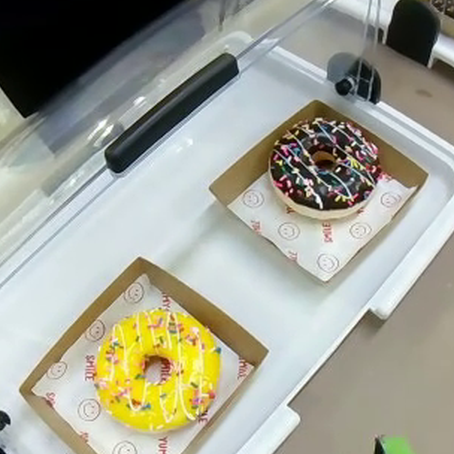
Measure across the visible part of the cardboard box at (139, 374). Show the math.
Real span ≈ 13.5 cm
Opposite edges: (76, 320), (209, 434)
Span in pixels = √((209 − 76)² + (434 − 320)²) = 175 px
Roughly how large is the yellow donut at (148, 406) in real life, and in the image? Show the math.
Real span ≈ 8.9 cm
Opposite edges: (96, 370), (218, 370)
Span in pixels = 218 − 96 = 122 px
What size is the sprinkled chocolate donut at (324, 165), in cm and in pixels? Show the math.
Real span ≈ 9.0 cm
Opposite edges: (271, 161), (377, 176)
Span in pixels = √((377 − 271)² + (176 − 161)²) = 107 px
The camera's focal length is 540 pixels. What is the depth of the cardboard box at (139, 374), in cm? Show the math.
Depth = focal length × real span / span in pixels = 540 × 13.5 / 175 = 41.7 cm
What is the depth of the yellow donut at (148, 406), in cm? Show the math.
Depth = focal length × real span / span in pixels = 540 × 8.9 / 122 = 39.4 cm
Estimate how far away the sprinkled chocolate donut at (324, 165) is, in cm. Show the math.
Depth = focal length × real span / span in pixels = 540 × 9.0 / 107 = 45.4 cm
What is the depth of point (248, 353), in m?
0.402
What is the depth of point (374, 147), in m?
0.436
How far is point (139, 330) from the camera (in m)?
0.391
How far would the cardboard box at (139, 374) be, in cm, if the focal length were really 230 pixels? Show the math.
Depth = focal length × real span / span in pixels = 230 × 13.5 / 175 = 17.7 cm
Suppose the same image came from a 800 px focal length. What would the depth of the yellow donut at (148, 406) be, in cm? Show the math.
Depth = focal length × real span / span in pixels = 800 × 8.9 / 122 = 58.4 cm
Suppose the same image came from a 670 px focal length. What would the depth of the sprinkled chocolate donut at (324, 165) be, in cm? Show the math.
Depth = focal length × real span / span in pixels = 670 × 9.0 / 107 = 56.4 cm
